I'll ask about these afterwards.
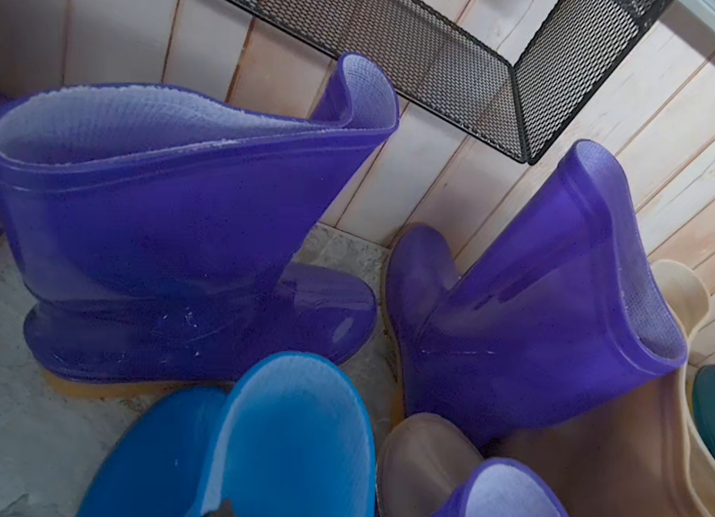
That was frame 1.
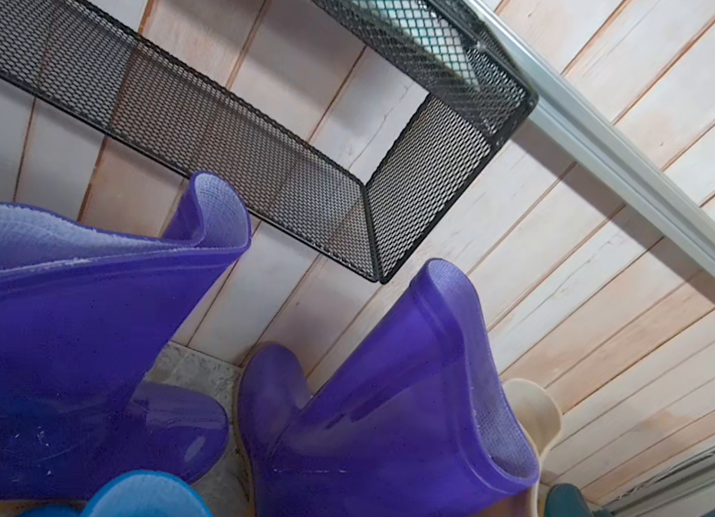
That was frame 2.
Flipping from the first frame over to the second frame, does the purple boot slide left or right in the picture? left
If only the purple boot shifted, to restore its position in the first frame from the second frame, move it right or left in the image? right
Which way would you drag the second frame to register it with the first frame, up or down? up
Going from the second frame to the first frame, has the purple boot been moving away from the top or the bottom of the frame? the bottom
